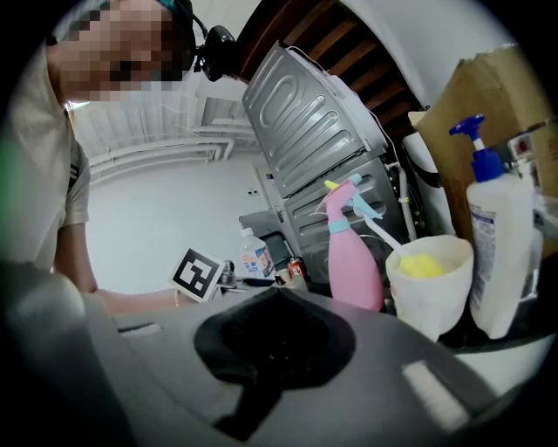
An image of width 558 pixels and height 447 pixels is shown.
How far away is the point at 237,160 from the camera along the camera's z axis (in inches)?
90.26

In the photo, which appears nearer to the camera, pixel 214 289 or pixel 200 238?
pixel 214 289

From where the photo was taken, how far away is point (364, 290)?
5.97 inches

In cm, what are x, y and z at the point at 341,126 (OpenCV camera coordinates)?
(21.7, -34.1, 37.4)

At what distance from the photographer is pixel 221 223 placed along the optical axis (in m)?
1.863

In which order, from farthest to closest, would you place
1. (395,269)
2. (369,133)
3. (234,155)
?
(234,155) > (369,133) > (395,269)

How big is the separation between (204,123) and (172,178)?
941 mm

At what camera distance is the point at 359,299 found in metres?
0.154

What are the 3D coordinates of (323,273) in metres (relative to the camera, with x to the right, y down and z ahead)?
(0.227, 0.256, 0.625)

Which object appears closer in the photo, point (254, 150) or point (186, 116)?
point (186, 116)

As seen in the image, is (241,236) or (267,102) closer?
(267,102)

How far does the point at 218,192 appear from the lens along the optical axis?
1.958 m

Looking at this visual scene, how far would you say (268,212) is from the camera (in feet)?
7.291

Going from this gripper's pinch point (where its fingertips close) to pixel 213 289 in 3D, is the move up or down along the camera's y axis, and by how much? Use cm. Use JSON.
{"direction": "down", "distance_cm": 3.3}

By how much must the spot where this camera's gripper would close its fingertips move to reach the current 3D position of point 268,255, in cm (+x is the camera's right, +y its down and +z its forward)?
(-2.3, 3.3, 23.9)

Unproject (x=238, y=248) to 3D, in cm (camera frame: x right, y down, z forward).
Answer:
(-61.3, 37.5, 190.3)

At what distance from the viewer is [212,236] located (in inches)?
68.84

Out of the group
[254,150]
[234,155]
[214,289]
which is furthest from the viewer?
[254,150]

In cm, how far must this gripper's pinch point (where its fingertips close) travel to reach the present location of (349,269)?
11.9

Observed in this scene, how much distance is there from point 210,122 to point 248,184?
3.893 ft

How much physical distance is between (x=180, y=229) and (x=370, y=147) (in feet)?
6.755

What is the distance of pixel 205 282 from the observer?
0.150m

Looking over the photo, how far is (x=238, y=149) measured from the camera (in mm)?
2288

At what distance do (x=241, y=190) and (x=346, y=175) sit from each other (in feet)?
6.628

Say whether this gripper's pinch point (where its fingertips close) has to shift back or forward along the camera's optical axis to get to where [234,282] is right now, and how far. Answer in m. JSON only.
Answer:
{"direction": "forward", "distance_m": 0.083}

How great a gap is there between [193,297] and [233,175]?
234.3 centimetres

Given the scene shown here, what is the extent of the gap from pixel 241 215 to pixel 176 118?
1739 millimetres
